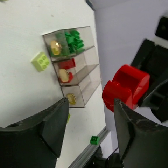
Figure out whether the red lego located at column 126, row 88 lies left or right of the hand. right
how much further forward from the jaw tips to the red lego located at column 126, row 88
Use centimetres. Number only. 1.6
